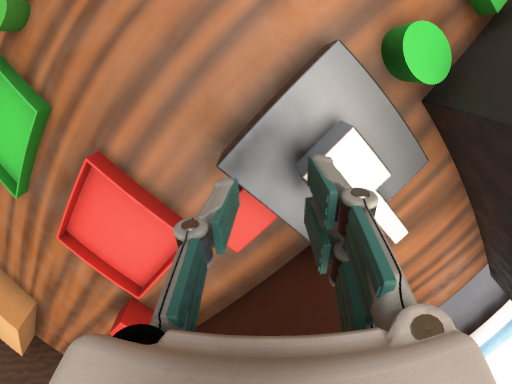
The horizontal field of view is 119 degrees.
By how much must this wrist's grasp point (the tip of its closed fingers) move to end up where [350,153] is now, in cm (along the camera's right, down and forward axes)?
(4.6, -3.0, 0.5)

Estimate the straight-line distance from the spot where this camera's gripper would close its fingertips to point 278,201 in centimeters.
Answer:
4.9

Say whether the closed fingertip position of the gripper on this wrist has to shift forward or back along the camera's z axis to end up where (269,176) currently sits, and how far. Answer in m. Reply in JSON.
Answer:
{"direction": "forward", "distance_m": 0.040}

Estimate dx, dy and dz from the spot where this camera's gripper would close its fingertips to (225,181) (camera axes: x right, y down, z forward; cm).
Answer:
(-2.6, -1.3, 0.6)

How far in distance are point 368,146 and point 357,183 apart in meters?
0.02

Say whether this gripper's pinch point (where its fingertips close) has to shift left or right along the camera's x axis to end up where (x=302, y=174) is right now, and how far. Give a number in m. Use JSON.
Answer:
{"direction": "right", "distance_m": 0.018}

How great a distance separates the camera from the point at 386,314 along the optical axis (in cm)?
4.6

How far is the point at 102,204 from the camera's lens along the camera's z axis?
0.21 metres

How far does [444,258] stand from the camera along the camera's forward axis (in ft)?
0.83

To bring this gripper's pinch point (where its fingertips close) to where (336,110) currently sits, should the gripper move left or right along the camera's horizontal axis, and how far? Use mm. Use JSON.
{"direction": "right", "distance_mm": 44}

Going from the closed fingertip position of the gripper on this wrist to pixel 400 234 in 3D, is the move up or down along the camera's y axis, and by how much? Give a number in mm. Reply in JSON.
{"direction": "down", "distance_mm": 25}

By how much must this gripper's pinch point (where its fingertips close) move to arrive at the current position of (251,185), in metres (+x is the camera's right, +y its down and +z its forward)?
(-0.012, -0.012, 0.043)

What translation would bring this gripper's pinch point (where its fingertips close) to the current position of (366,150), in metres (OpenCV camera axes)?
(0.056, -0.032, 0.004)

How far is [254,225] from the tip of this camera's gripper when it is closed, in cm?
8.2

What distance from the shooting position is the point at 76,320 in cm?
31.7

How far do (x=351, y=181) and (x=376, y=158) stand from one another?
0.02 metres

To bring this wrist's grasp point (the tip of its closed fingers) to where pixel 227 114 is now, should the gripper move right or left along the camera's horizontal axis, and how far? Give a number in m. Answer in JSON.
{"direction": "left", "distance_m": 0.030}

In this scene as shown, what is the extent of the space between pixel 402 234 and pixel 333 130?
9.9cm

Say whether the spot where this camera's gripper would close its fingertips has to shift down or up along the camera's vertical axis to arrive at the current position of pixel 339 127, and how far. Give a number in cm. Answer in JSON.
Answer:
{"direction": "up", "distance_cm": 4.7}

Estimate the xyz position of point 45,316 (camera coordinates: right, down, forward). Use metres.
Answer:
(-0.434, 0.257, 0.329)
